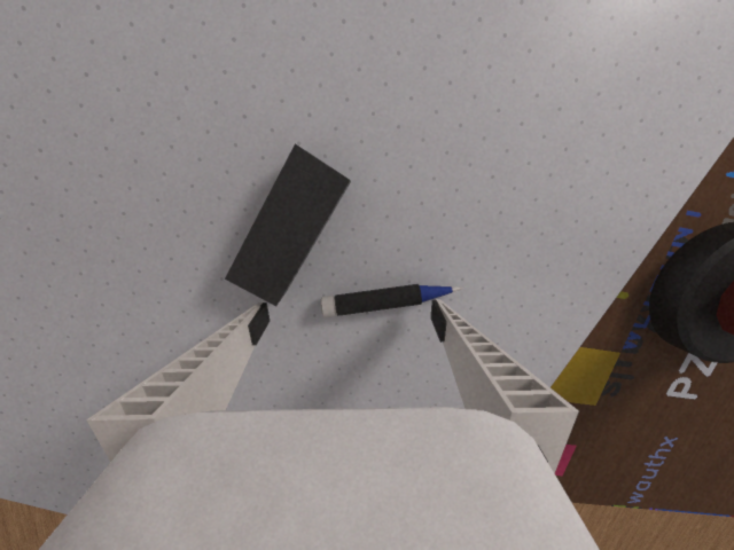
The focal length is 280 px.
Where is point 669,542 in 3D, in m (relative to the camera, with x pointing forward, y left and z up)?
(1.648, -1.772, -1.570)

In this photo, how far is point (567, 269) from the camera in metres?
0.179

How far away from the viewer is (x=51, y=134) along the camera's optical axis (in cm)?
14.6

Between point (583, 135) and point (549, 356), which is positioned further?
point (549, 356)

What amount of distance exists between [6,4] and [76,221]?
100 mm

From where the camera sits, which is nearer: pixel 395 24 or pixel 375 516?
pixel 375 516

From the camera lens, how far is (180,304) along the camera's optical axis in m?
0.175

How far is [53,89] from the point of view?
14.1 cm

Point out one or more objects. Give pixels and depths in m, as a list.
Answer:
- block [287, 226]: 0.142 m
- marker [382, 299]: 0.166 m

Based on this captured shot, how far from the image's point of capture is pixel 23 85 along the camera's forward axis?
0.459 ft

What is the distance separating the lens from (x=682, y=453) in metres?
0.228

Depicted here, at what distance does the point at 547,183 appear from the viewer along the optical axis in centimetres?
16.4

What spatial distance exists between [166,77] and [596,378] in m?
0.326

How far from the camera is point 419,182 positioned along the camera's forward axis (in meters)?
0.161

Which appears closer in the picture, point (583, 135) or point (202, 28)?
point (202, 28)

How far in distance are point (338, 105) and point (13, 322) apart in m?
0.237

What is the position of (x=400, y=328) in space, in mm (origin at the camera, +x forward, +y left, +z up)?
(186, -22, -35)

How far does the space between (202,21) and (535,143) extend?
0.182m
